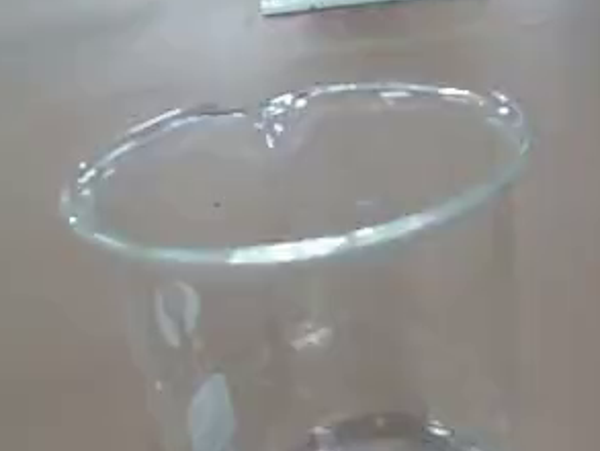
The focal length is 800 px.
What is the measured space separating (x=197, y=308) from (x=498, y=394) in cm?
11.7

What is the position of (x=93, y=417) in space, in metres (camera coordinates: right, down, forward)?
(-0.060, 0.057, 0.242)

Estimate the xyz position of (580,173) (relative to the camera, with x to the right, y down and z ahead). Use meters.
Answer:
(0.125, -0.023, 0.343)

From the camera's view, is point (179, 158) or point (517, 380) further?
point (517, 380)

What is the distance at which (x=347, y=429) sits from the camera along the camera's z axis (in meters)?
0.134

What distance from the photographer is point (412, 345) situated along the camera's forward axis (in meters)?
0.137

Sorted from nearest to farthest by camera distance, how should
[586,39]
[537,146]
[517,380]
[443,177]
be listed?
[443,177]
[517,380]
[537,146]
[586,39]

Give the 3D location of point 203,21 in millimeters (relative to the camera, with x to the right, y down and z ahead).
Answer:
(-93, -202, 805)

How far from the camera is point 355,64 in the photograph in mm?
571

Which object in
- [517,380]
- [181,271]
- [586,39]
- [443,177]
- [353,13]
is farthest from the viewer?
[353,13]

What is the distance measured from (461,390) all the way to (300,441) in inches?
1.25

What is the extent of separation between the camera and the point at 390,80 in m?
0.519

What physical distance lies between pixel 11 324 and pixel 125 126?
0.234m

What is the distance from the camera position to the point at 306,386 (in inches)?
5.33

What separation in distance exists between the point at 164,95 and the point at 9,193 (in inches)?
6.59

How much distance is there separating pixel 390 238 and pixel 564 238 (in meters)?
0.183

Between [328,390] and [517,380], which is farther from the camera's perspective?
[517,380]

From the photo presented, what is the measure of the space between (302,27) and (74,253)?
41.6cm

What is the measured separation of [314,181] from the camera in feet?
0.509

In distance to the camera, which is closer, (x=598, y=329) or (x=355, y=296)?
(x=355, y=296)

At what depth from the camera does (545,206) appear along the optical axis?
0.319m

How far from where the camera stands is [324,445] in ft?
0.439

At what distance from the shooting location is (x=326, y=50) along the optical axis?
2.045ft
